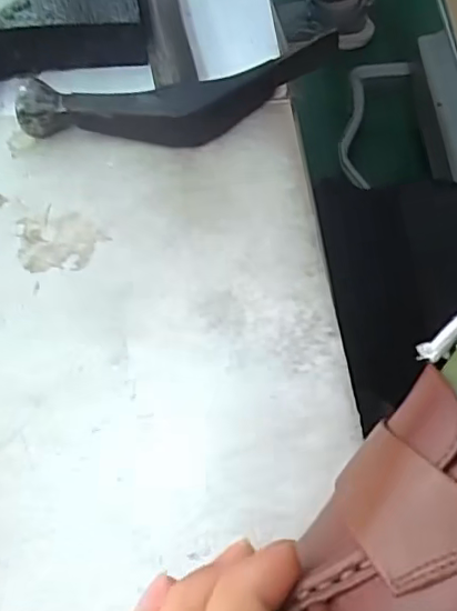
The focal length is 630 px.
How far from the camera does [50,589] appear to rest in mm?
248

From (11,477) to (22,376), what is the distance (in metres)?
0.041

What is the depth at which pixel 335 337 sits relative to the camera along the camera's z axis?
0.276m

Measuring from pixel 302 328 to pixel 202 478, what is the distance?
0.245ft

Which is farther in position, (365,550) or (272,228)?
(272,228)

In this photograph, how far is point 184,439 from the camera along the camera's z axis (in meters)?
0.263

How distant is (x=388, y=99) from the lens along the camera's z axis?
3.812 feet

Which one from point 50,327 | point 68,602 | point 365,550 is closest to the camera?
point 365,550

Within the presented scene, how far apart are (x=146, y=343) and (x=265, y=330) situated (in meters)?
0.052

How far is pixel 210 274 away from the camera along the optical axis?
29.1 centimetres

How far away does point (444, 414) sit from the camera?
6.67 inches

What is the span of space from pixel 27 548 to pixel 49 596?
0.063ft

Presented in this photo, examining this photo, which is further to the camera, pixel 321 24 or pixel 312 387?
pixel 321 24

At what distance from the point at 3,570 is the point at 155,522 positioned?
58 millimetres

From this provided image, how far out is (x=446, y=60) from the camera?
0.980 metres

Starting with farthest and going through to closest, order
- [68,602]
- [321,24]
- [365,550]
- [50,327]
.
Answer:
[321,24]
[50,327]
[68,602]
[365,550]

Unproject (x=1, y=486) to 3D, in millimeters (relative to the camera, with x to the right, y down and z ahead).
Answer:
(-89, 70, 262)

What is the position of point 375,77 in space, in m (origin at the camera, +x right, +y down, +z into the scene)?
(0.279, -0.433, 1.137)

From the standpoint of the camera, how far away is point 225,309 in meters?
0.283

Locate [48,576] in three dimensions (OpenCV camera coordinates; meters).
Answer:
(-0.066, 0.099, 0.250)

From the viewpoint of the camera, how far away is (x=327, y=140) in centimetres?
117.7

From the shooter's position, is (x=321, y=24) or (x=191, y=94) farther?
(x=321, y=24)

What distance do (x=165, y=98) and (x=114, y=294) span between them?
10.1 cm
